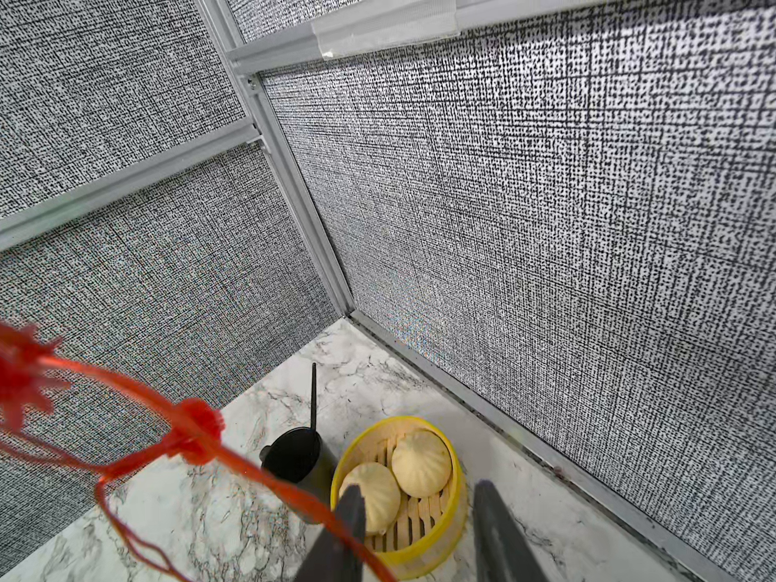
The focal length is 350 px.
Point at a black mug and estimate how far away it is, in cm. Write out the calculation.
Location: (300, 460)
Edge pixels: (274, 441), (333, 475)
Apparent size = sqrt((333 - 274)**2 + (475 - 441)**2) = 68 px
Actual size ~ 9.5 cm
Distance from the camera = focal length * actual size / apparent size = 350 * 9.5 / 68 = 48.9 cm
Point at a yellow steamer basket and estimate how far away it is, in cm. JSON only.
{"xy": [426, 538], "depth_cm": 37.7}
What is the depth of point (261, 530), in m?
0.498
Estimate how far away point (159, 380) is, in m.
0.659
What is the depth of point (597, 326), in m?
0.315
